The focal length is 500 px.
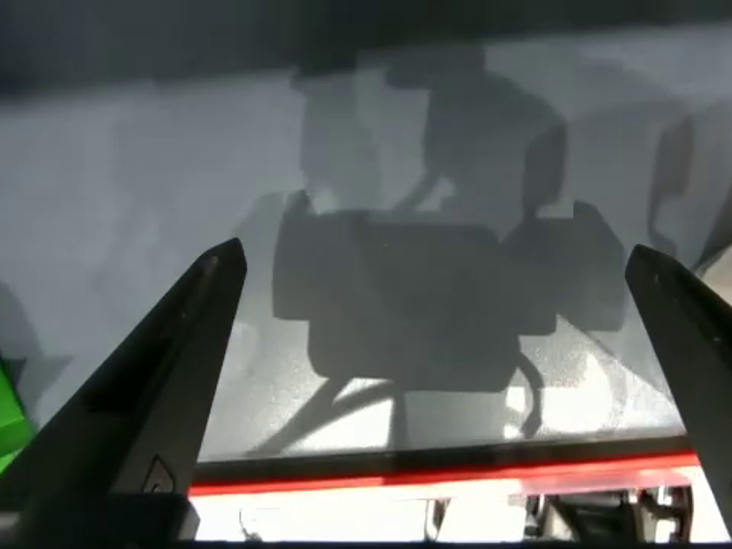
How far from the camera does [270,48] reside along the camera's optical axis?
172 millimetres

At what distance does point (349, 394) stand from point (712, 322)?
0.118m

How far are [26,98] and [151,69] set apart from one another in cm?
4.6

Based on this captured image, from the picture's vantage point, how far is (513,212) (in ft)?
0.546

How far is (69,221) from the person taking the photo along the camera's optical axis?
185 mm

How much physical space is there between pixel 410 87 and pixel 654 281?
3.97 inches

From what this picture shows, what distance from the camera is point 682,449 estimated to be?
0.528ft

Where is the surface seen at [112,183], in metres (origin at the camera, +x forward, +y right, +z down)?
(0.182, -0.088, -0.032)

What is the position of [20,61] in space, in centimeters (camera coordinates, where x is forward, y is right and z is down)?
(18.3, -11.9, -7.4)

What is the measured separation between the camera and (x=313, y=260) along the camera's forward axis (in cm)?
17.6

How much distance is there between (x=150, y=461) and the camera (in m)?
0.080

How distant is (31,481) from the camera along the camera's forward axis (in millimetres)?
67

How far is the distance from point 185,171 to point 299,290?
5.7 cm

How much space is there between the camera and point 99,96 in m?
0.180

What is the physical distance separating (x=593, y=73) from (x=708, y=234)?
6.5cm

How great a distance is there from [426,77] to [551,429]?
4.99 inches

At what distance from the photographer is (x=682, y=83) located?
0.156 m

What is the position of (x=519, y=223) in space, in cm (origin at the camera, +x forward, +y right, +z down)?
(16.6, 5.1, -1.7)
